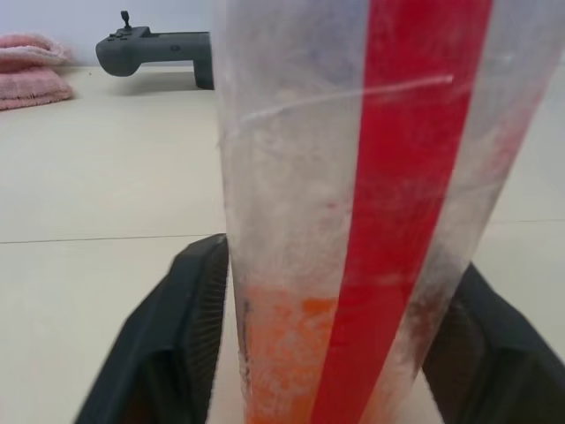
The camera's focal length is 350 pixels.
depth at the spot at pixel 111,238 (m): 0.19
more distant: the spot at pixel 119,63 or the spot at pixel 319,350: spot at pixel 119,63
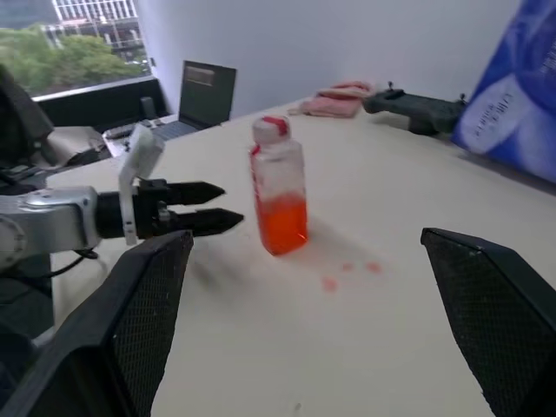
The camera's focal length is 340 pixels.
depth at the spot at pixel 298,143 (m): 0.38
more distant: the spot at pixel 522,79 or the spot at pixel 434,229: spot at pixel 522,79
